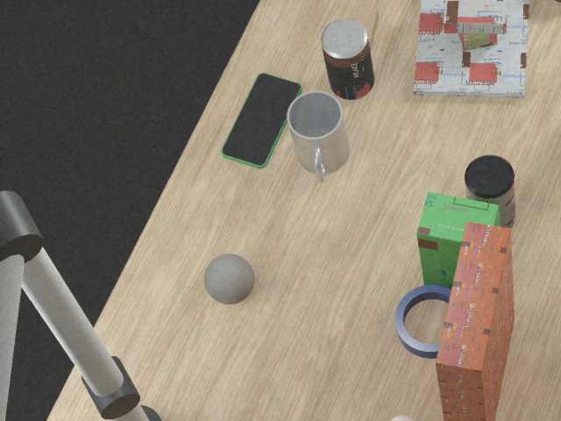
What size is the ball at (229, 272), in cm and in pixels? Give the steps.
Physical size ≈ 6.8 cm
Edge pixels: (229, 253), (229, 303)
Apparent size = 303 - 253 = 50 px
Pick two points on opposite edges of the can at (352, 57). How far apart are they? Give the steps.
Physical size ≈ 6.5 cm
Edge pixels: (325, 64), (370, 54)
Apparent size = √((370 - 325)² + (64 - 54)²) = 46 px
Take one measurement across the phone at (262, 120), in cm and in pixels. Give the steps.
Physical size ≈ 7.1 cm
Edge pixels: (240, 110), (282, 130)
Apparent size = √((282 - 240)² + (130 - 110)²) = 47 px
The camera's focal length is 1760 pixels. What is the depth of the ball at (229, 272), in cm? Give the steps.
Distance from the camera = focal length × physical size / apparent size = 1760 × 6.8 / 50 = 239.4 cm
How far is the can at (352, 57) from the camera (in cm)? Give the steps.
Distance from the camera = focal length × physical size / apparent size = 1760 × 6.5 / 46 = 248.7 cm
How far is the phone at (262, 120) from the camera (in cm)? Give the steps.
Distance from the camera = focal length × physical size / apparent size = 1760 × 7.1 / 47 = 265.9 cm
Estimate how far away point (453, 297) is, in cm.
208.4
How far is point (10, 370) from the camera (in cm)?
181.3
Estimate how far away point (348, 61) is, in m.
2.45
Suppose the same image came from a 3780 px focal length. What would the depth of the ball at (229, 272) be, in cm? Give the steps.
Distance from the camera = focal length × physical size / apparent size = 3780 × 6.8 / 50 = 514.1 cm
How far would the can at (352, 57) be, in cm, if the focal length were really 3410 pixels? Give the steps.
Distance from the camera = focal length × physical size / apparent size = 3410 × 6.5 / 46 = 481.8 cm
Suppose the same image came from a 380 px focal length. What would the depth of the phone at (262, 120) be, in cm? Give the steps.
Distance from the camera = focal length × physical size / apparent size = 380 × 7.1 / 47 = 57.4 cm
